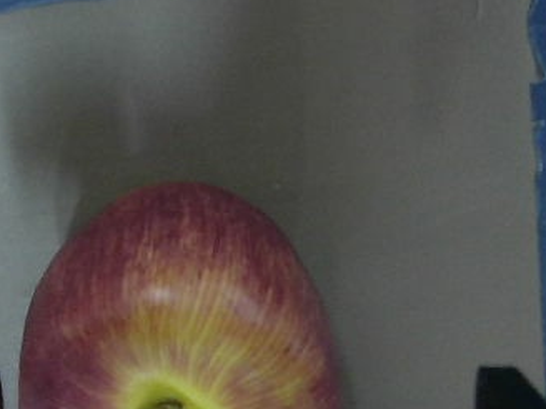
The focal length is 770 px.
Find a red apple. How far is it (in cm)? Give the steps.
Location: (178, 371)
Edge pixels: (24, 344), (332, 344)
Span in pixels = 332 − 24 = 308 px
Physical span ≈ 6.8 cm
Distance from the camera = focal length × physical span / span in pixels = 770 × 6.8 / 308 = 17.0 cm
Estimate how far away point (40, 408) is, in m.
0.164
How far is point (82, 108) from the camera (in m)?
0.209
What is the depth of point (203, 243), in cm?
17.2
